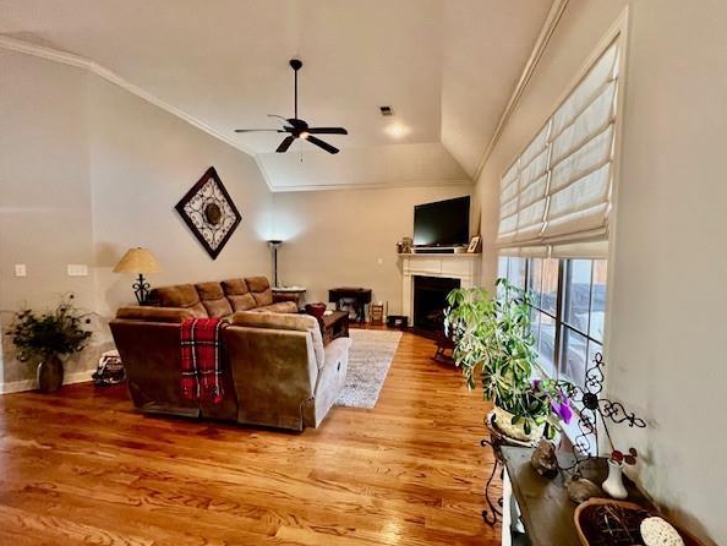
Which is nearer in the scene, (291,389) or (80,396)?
(291,389)

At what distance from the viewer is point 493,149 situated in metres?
3.72

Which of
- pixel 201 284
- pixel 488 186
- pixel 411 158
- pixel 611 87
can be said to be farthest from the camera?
pixel 411 158

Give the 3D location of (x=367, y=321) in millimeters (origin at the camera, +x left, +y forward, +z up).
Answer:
(-109, 6681, -1020)

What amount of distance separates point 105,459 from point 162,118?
4.12m

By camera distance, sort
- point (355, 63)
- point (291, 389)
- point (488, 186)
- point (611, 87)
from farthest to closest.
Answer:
point (488, 186)
point (355, 63)
point (291, 389)
point (611, 87)

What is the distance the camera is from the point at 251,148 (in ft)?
20.0

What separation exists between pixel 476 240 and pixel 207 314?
419 cm

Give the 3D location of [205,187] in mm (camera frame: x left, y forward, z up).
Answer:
(2529, 5164, 1367)

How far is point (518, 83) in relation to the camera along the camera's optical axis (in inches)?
93.2

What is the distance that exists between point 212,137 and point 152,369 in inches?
161

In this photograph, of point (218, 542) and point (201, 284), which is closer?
point (218, 542)

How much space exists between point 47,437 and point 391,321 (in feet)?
16.1

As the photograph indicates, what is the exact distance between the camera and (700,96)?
741 mm

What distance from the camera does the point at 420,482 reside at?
1.91 m

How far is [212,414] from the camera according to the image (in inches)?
104

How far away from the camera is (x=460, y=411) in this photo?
2.80 m

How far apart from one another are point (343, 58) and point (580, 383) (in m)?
3.32

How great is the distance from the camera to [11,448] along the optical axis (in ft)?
7.58

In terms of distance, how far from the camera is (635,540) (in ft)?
2.39

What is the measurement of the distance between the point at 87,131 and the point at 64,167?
18.0 inches

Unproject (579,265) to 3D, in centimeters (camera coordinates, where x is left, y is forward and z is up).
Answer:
(-115, 163, 4)

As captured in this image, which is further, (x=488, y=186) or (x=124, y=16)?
(x=488, y=186)
